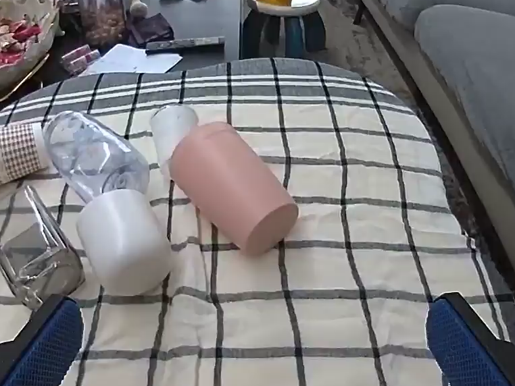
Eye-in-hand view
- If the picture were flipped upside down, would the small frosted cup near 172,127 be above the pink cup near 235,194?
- no
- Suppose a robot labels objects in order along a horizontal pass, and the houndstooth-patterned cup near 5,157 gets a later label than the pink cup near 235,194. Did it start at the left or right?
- right
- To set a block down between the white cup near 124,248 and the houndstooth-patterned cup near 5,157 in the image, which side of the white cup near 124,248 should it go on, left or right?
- left
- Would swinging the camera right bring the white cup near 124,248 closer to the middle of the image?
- no
